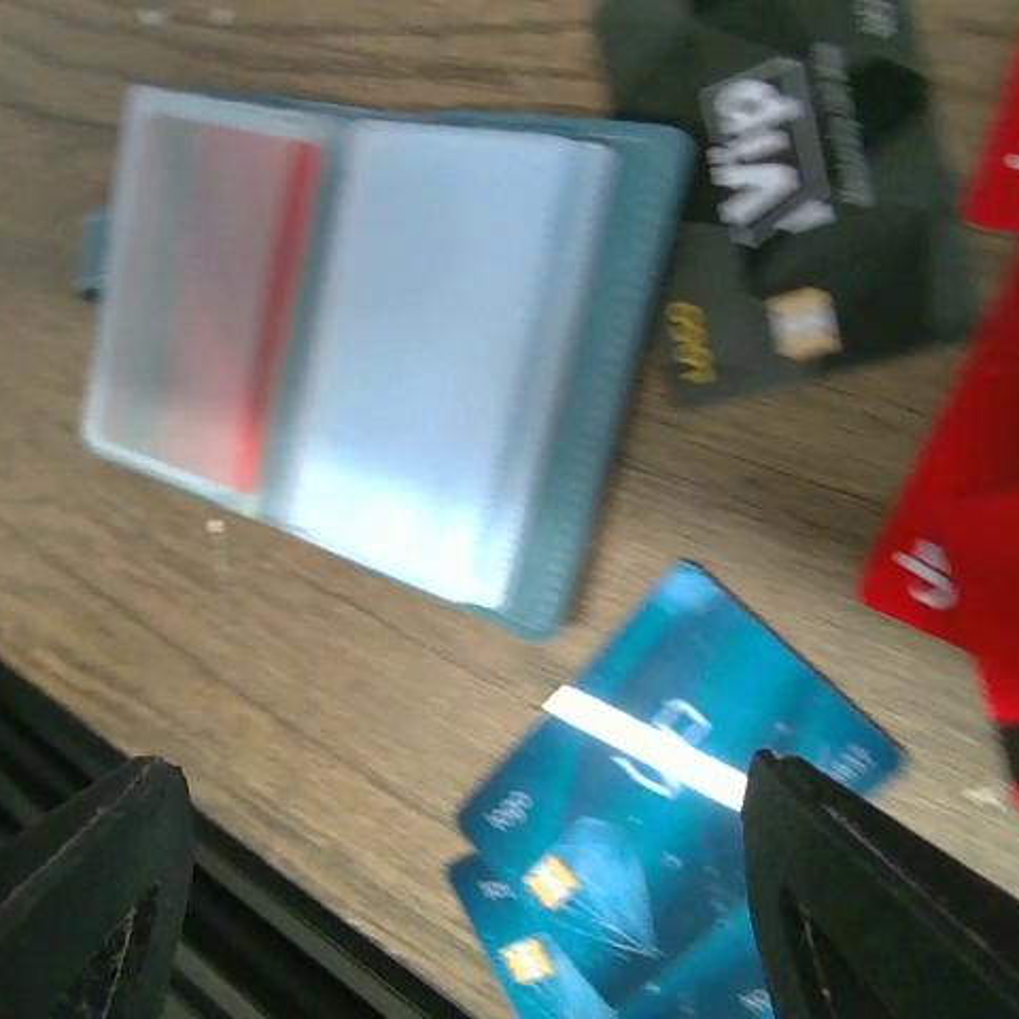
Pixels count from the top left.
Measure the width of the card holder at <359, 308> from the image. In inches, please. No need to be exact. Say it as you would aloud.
Four inches.
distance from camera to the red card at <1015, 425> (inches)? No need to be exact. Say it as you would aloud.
Five inches.
